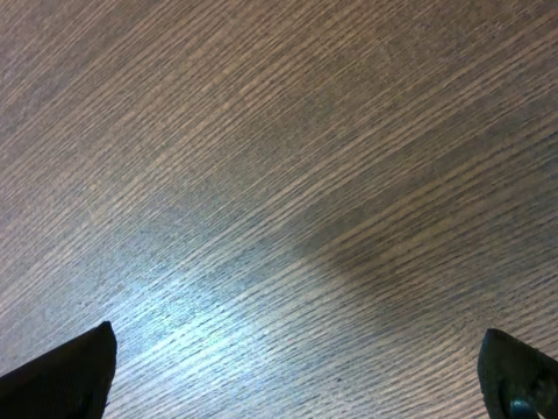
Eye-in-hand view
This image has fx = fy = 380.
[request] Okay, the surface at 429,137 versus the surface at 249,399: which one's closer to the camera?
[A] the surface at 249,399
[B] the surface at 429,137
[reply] B
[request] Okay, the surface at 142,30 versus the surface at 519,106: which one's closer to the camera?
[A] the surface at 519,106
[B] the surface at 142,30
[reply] A
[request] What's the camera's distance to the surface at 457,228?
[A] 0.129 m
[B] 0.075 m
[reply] A
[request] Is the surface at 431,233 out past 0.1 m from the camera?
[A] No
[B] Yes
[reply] B
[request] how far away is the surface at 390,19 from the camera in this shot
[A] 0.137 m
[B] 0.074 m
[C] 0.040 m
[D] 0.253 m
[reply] A
